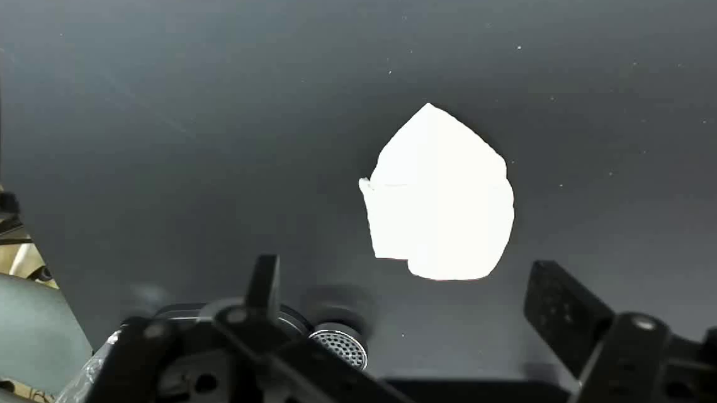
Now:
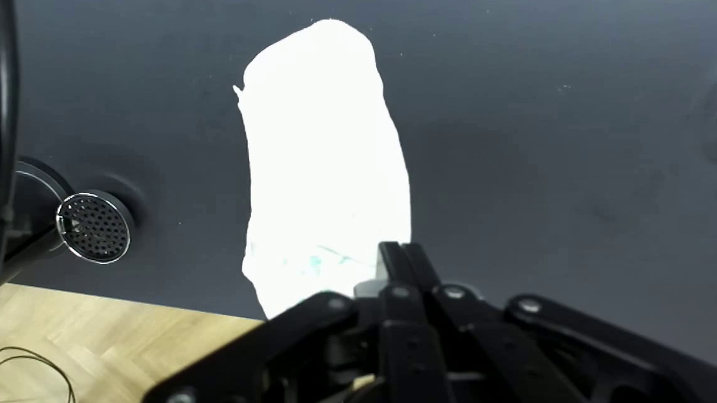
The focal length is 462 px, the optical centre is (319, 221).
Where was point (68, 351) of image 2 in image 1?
hidden
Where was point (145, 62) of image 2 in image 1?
[361, 221]
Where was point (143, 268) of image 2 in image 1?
[375, 373]
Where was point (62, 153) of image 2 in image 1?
[298, 297]
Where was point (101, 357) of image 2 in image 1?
hidden
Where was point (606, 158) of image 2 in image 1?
out of view
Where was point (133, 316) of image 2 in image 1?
hidden
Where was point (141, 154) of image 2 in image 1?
[364, 289]
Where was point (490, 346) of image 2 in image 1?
on the gripper
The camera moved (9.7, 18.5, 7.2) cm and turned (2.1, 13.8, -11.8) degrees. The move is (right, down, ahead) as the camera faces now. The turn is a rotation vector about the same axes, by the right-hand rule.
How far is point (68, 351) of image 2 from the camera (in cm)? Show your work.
Match in image 1: hidden, so can't triangulate
Estimated depth ≈ 174.5 cm
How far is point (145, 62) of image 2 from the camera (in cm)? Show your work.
Match in image 1: (361, 221)
Lens distortion: small
Without the rotation = (361, 221) rotated by (-2.1, -13.8, 11.8) degrees = (247, 235)
Shift in y = 235 − 62 = 173 px
Pixels from centre = 235 − 221 = 14 px
Depth = (focal length × move down − pixels from centre × move ahead) / shift = (462 × 18.5 − 14 × 7.2) / 173 = (8547 − 100.8) / 173 = 8446.2 / 173 = 48.8 cm
